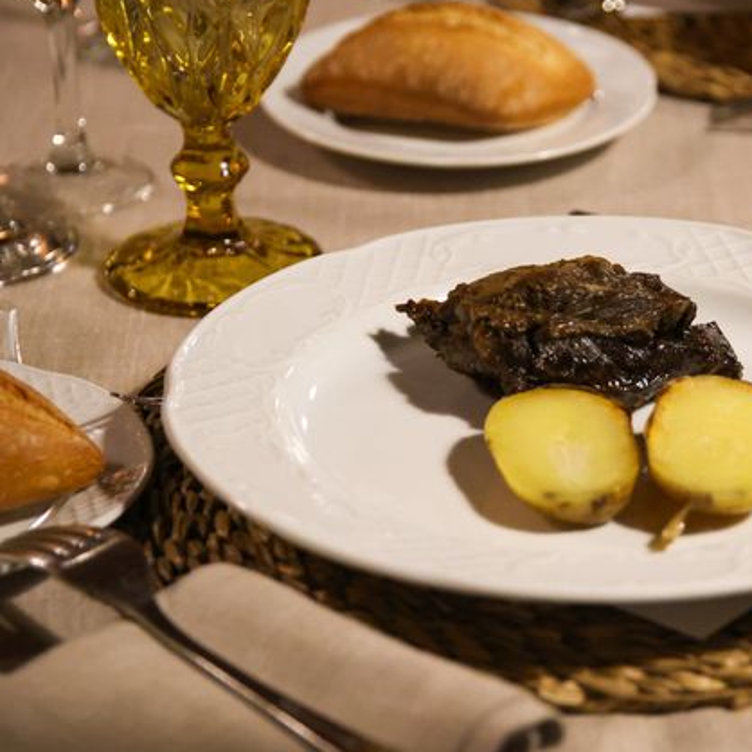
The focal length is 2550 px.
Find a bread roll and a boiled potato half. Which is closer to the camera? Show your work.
Bread roll: pixel (448, 71), depth ≈ 120.3 cm
Boiled potato half: pixel (718, 445), depth ≈ 84.6 cm
Depths: 84.6 < 120.3
Closer to the camera: boiled potato half
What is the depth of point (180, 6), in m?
1.019
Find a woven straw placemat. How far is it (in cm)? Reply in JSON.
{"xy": [605, 634], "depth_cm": 82.4}
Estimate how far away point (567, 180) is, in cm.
121.2
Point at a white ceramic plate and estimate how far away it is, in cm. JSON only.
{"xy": [430, 475], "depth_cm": 88.8}
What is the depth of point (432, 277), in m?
1.002
